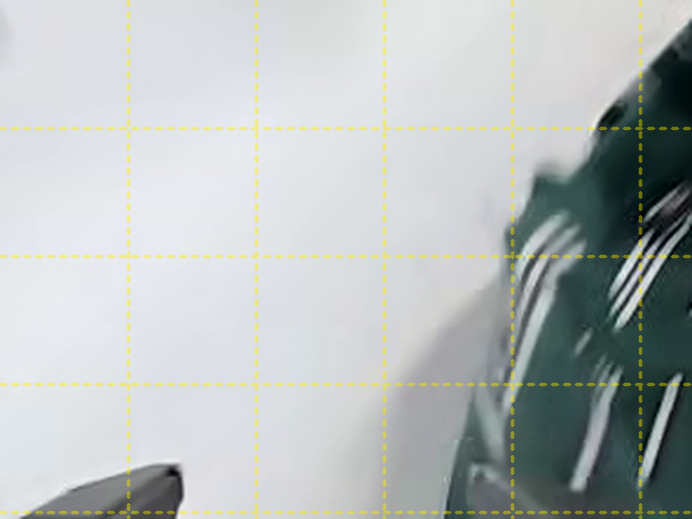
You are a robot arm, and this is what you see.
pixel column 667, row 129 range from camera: 21.2 cm
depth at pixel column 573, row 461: 15.0 cm
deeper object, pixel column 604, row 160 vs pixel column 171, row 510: Pixel column 604, row 160
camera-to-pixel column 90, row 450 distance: 16.0 cm
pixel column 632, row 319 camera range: 18.0 cm
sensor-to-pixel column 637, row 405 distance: 16.5 cm
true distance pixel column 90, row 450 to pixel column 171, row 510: 8.5 cm
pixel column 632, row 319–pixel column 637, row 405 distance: 2.4 cm
